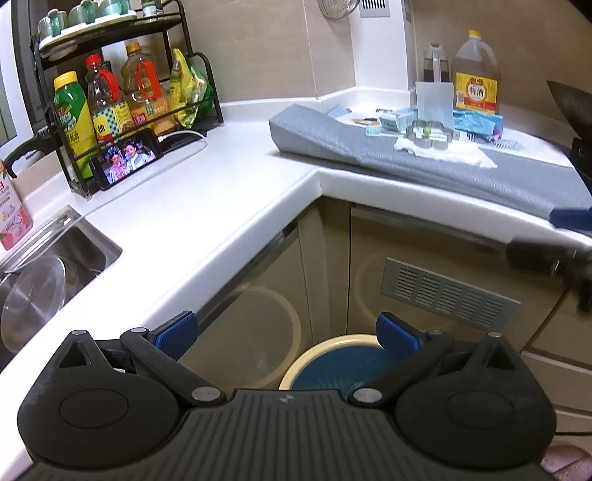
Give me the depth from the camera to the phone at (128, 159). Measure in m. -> ~0.48 metres.
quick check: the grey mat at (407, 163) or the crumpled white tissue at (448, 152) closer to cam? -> The grey mat.
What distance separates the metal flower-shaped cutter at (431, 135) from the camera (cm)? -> ~36 centimetres.
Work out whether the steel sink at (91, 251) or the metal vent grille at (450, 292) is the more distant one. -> The metal vent grille.
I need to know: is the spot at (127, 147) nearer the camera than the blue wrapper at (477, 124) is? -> Nope.
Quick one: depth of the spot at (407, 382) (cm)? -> ~6 centimetres.
